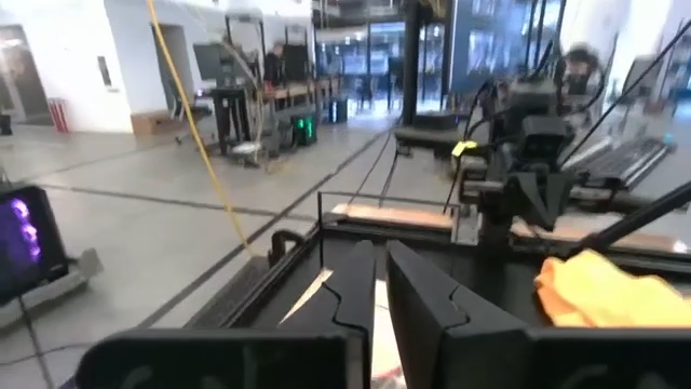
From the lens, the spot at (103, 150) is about 4.69 m away.
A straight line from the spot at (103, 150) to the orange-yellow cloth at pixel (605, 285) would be 5.64 m long.
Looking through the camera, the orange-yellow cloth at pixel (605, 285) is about 0.48 m away.
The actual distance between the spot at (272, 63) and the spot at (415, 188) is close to 2.55 m.
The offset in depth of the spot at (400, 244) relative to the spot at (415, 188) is -2.97 m.
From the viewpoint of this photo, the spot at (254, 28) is 4.41 m away.
